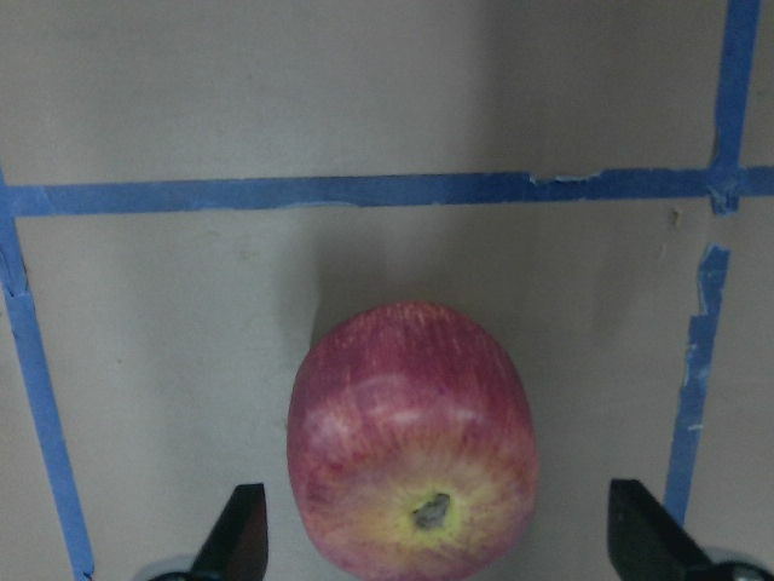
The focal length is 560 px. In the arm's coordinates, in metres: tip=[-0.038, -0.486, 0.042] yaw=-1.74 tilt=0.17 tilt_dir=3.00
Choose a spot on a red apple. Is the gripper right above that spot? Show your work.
Red apple: pixel (413, 454)
Going straight down, the gripper lands at: (433, 494)
Error right in the picture ≈ -0.006 m
Error up in the picture ≈ 0.023 m
Picture right, in the arm's axes = (cos(yaw), sin(yaw)) = (cos(-1.74), sin(-1.74)) = (-0.168, -0.986)
Picture up, in the arm's axes = (-sin(yaw), cos(yaw)) = (0.986, -0.168)
Move = error right · picture right + error up · picture up = -0.006 · (-0.168, -0.986) + 0.023 · (0.986, -0.168) = (0.024, 0.002) m
New position = tip + move = (-0.038, -0.486) + (0.024, 0.002) = (-0.014, -0.484) m
Distance to move = √(0.024² + 0.002²) = 0.024 m
Lined up (within 0.02 m)? 0.024 ≥ 0.02, so no
